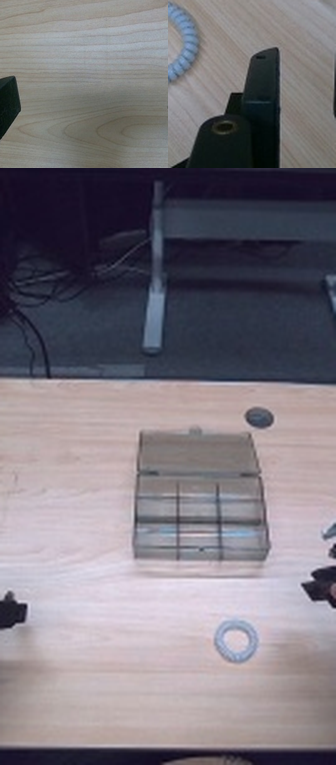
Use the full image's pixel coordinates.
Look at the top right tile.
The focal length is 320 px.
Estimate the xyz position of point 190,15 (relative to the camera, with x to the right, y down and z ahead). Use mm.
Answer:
(-37, -42, 197)

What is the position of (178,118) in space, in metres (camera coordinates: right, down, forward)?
(-0.041, 0.019, 0.192)

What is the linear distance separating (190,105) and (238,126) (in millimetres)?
124

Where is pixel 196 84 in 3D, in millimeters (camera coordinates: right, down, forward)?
(-32, 0, 192)

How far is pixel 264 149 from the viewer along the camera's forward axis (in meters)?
0.075

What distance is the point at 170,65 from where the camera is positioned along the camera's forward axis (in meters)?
0.188

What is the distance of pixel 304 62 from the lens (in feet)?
0.602

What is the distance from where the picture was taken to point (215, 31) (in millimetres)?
194

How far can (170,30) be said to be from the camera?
0.197 metres

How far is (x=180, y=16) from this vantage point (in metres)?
0.190

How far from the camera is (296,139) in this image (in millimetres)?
180

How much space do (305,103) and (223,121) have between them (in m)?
0.114

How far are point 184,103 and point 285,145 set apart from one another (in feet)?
0.205

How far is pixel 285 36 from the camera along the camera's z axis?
0.613 feet

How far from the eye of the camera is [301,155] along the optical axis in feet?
0.589
